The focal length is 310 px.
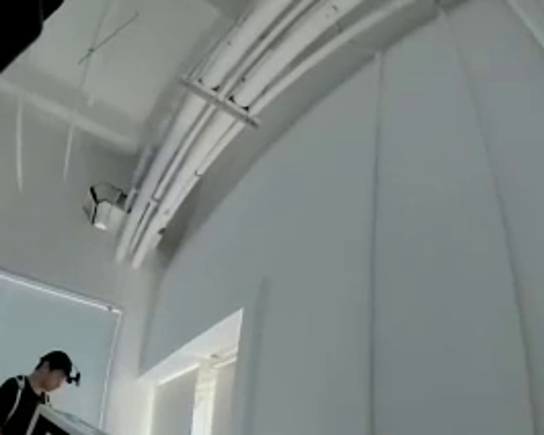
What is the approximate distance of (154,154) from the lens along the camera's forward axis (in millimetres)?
2499

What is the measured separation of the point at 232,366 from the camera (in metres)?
1.425

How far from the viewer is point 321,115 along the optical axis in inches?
56.45

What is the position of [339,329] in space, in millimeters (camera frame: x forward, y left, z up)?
(652, -140, -242)

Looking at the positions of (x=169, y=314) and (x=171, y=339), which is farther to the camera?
(x=169, y=314)

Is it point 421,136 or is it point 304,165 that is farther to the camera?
point 304,165

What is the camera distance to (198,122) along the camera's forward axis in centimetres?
186.0

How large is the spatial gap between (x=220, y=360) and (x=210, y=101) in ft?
4.183

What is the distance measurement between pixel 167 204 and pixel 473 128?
2112 millimetres

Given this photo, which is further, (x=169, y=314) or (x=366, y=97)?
(x=169, y=314)

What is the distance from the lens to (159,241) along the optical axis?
10.587 feet

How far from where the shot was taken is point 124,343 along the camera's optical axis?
277.9cm

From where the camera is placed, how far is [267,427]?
2.357ft

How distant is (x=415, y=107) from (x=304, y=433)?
0.908 metres

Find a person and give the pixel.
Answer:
[13,411]

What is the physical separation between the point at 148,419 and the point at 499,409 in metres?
2.969

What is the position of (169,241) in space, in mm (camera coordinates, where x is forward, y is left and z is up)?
(3486, 1063, -206)

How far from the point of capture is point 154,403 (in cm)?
243.9
